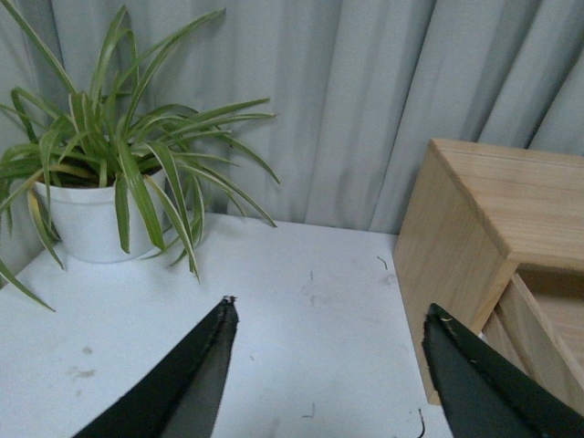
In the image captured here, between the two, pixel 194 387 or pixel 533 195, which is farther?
pixel 533 195

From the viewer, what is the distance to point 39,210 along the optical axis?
17.29 inches

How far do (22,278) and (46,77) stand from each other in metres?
0.261

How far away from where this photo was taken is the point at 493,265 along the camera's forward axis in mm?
296

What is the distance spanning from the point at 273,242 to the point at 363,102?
0.846 feet

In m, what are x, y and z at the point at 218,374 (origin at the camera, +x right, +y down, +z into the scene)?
(-0.017, 0.035, 0.086)

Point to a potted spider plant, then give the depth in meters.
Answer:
[99,182], 0.432 meters

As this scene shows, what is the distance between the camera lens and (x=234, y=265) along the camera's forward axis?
0.538 meters

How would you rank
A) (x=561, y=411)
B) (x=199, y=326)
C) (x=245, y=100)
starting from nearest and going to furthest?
1. (x=561, y=411)
2. (x=199, y=326)
3. (x=245, y=100)

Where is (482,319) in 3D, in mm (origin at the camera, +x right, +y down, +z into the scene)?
(167, 84, 317)

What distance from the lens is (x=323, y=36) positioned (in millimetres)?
478

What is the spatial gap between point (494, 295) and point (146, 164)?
421 mm

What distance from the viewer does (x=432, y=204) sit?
1.439 ft

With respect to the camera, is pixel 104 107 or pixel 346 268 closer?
pixel 104 107

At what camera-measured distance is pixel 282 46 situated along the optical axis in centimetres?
48.3

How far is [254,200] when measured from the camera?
2.017 ft

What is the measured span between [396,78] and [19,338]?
54.9 centimetres

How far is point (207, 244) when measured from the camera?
1.899 ft
